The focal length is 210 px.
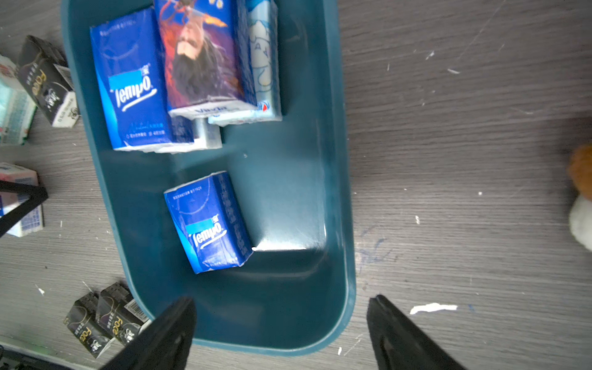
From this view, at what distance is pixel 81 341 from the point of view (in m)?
0.261

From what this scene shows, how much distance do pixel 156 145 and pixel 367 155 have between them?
15.1 centimetres

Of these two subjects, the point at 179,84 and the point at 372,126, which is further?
the point at 372,126

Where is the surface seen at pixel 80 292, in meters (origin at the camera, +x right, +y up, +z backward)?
(-0.289, -0.139, -0.291)

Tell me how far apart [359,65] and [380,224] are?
0.376 feet

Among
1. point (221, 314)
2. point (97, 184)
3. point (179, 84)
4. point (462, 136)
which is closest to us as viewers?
point (179, 84)

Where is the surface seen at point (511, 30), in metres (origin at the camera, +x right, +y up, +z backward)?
(0.137, 0.088, -0.126)

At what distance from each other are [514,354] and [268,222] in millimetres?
214

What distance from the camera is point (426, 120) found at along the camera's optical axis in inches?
5.74

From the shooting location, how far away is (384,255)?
0.171 m

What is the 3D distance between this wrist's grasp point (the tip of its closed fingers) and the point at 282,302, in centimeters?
8.6

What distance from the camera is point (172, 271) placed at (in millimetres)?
182

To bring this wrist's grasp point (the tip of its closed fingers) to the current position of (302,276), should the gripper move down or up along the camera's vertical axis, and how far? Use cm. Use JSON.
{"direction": "down", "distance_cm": 2.5}

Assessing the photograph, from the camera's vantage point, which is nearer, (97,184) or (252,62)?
(252,62)

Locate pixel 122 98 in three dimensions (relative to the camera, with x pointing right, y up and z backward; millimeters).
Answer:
(-106, 53, -134)

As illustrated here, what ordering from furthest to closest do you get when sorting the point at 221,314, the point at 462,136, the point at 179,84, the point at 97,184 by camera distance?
1. the point at 97,184
2. the point at 221,314
3. the point at 462,136
4. the point at 179,84

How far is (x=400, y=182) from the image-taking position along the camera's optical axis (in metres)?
0.158

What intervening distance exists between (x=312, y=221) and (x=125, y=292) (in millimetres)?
248

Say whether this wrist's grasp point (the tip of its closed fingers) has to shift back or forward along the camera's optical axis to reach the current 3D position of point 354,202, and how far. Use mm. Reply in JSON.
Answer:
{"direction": "forward", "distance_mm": 74}

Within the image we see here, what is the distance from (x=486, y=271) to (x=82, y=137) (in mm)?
404

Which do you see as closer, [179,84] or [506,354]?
[179,84]

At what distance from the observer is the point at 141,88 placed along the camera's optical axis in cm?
12.9

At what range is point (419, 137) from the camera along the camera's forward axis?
149 millimetres

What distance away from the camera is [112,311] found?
0.780 feet

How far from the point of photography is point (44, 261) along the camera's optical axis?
302 millimetres

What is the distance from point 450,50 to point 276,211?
0.164 meters

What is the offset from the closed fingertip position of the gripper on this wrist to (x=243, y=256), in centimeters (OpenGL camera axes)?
(-3.7, -0.4, -8.0)
